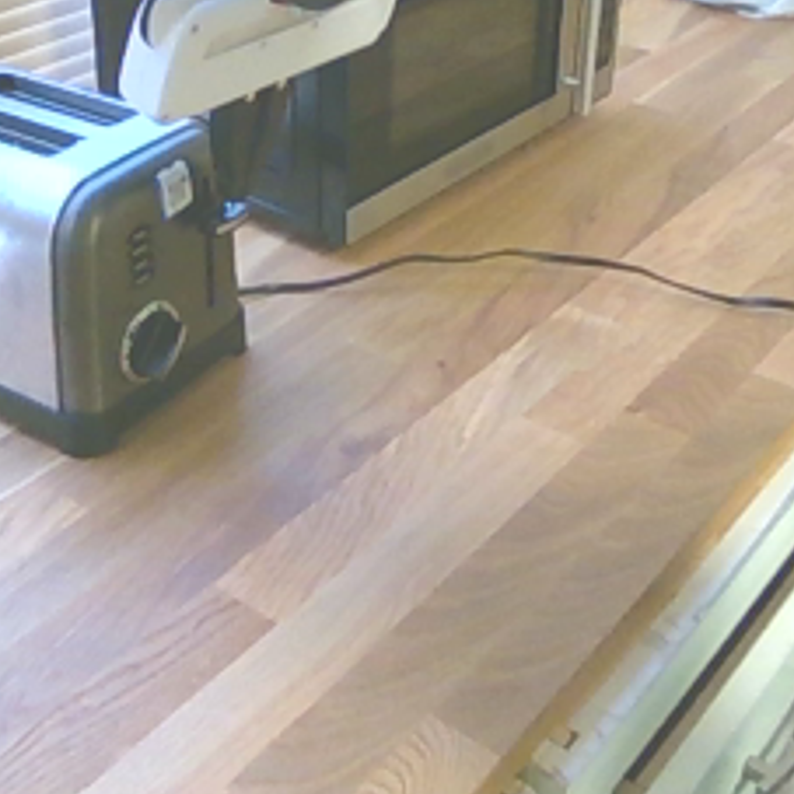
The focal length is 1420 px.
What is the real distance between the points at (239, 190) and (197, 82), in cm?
12.8
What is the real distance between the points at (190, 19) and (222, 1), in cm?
2.3
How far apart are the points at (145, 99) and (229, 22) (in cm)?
6.2
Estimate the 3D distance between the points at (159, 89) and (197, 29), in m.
0.039
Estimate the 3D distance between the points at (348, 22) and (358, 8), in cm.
1.1
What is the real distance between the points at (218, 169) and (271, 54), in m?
0.102
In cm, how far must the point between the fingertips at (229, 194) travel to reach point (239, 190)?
1.7
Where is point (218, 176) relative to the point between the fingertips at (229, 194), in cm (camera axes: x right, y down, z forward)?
-0.6, -1.1, -1.4
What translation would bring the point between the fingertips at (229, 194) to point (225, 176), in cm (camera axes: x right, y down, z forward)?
-0.1, -1.1, -2.0
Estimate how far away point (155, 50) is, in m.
0.757
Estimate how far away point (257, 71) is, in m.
0.820
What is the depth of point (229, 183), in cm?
89.2
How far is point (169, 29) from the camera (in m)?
0.749
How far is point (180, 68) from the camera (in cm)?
76.3
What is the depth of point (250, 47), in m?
0.802
